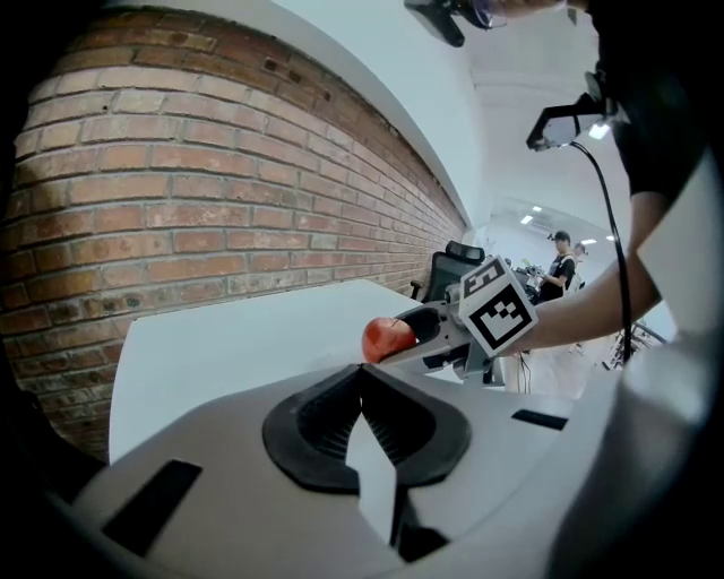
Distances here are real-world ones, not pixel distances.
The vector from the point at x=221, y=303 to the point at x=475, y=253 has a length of 167.2 cm.
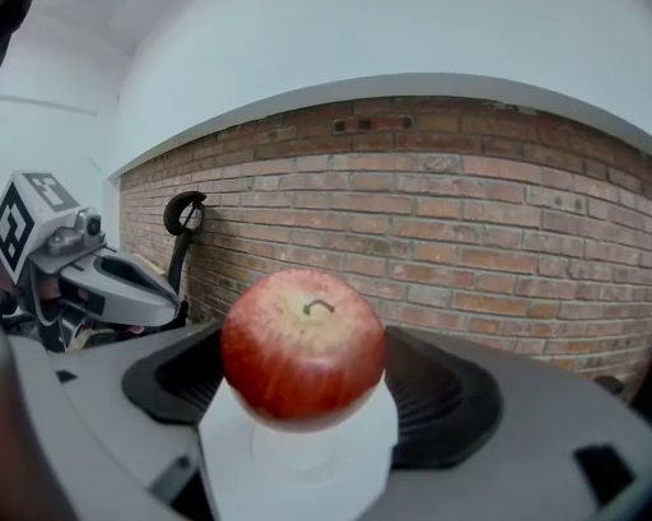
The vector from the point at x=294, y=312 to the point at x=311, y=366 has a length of 2.1 cm.
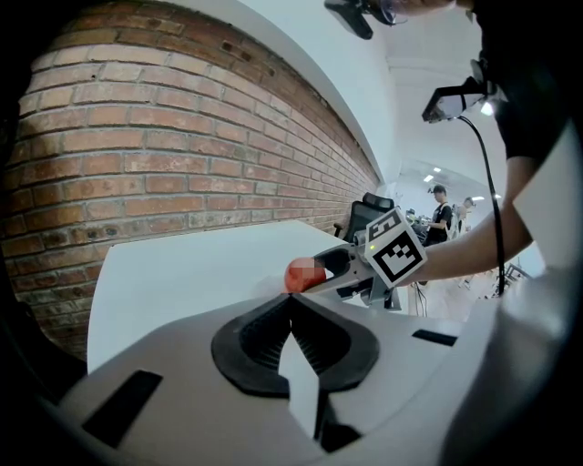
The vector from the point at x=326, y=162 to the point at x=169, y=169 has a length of 80.3 cm.
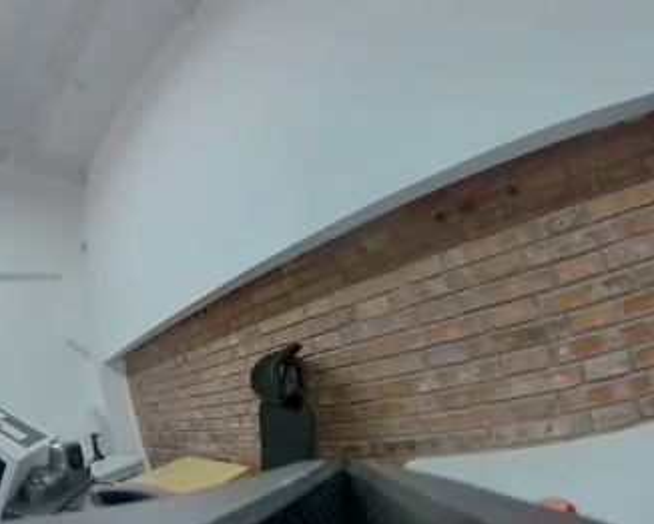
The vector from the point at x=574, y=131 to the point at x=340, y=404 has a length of 93.7 cm.
